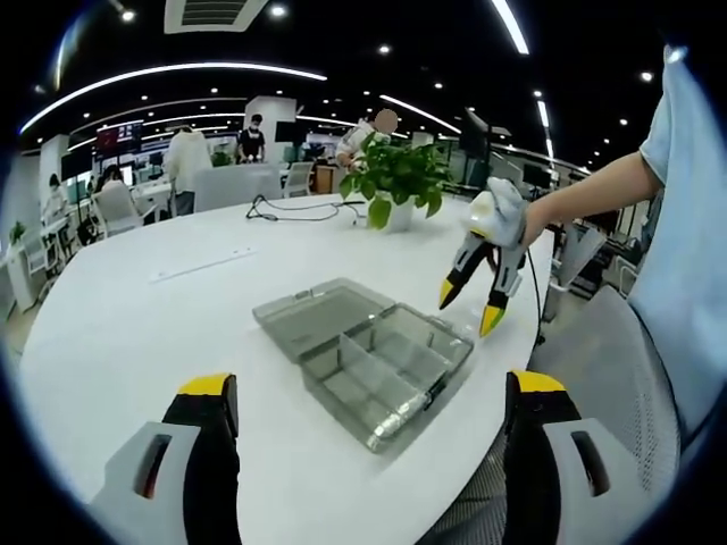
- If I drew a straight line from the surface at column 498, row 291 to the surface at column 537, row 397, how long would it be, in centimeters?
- roughly 23.9 cm
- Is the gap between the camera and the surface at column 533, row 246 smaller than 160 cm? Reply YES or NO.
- YES
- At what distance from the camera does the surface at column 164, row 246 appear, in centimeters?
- roughly 50.1 cm
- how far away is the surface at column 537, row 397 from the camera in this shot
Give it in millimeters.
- roughly 70 mm
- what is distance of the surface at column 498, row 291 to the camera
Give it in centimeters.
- roughly 28.4 cm
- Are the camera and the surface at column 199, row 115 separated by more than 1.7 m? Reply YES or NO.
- YES
